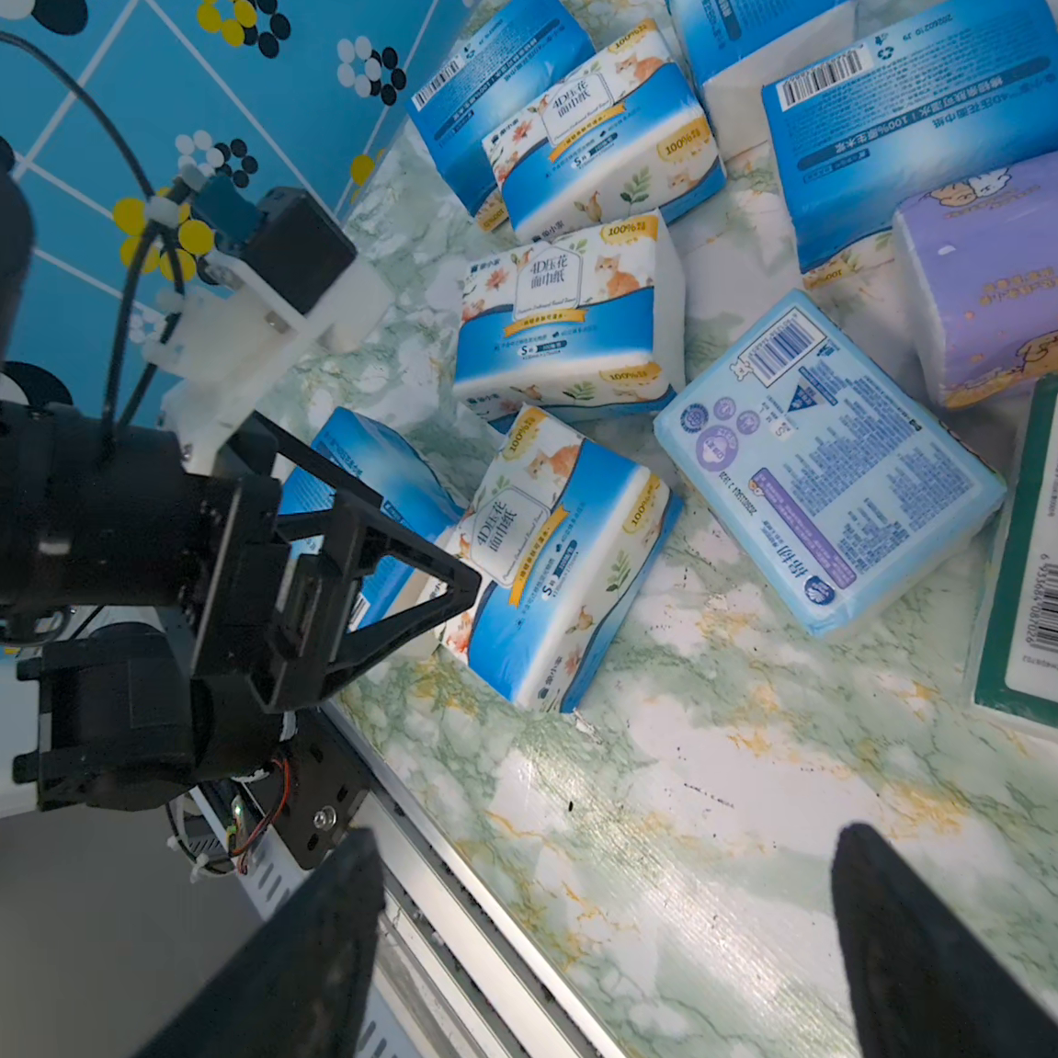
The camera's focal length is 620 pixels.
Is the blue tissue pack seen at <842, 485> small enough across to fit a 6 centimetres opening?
no
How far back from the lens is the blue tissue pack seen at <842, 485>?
11.0 inches
